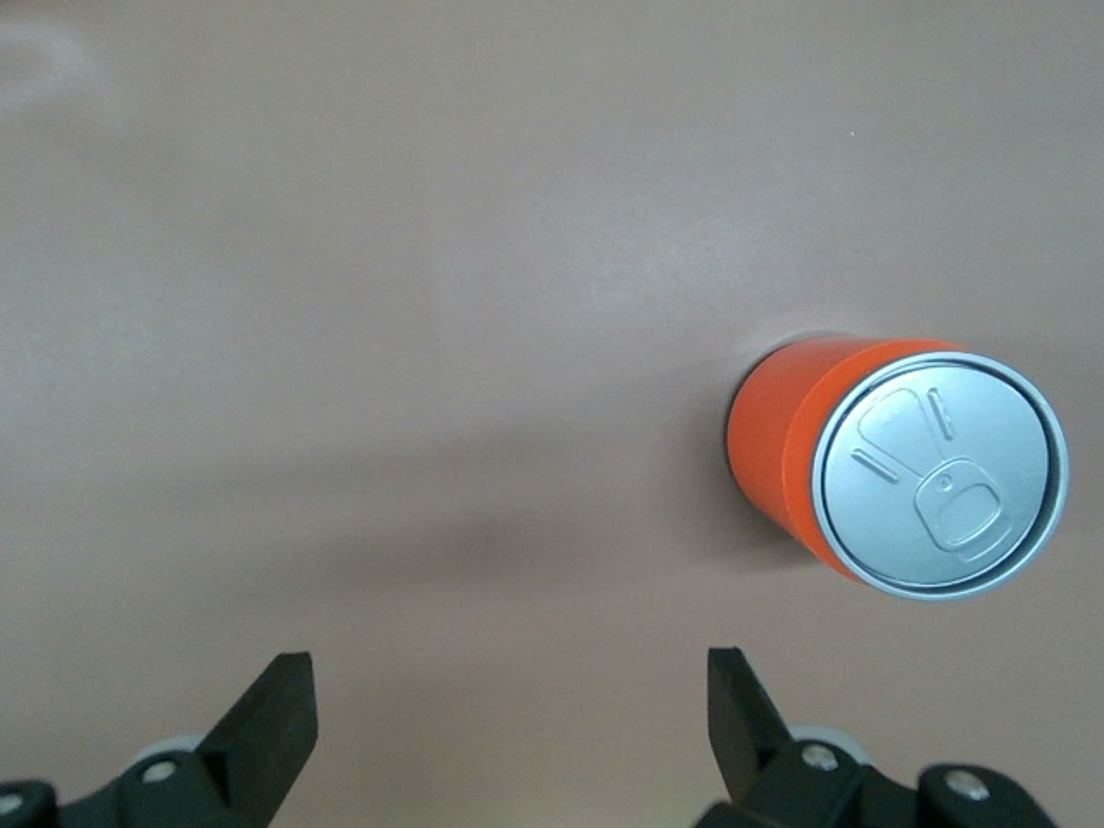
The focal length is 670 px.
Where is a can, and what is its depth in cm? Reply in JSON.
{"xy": [909, 457], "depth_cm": 42.9}
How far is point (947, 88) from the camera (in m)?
0.589
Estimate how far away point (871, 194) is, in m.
0.602
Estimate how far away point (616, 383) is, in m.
0.628
